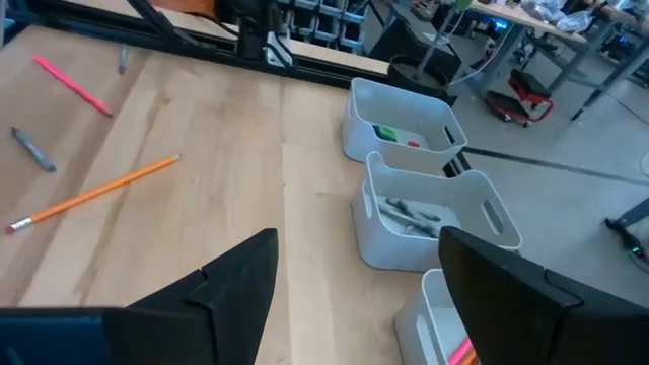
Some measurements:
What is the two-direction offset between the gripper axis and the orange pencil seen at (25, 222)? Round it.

Left by 31cm; down by 9cm

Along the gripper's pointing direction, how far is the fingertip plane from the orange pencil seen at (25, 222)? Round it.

19cm

